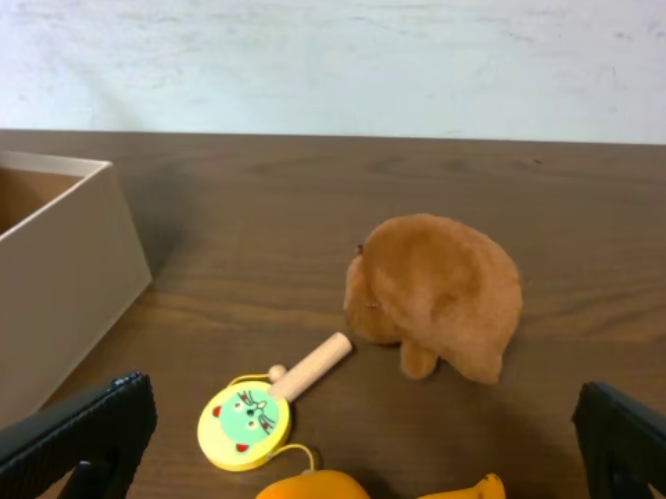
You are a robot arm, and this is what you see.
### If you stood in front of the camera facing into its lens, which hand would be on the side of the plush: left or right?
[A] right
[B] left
B

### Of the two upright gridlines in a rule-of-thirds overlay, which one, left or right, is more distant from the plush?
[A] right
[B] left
B

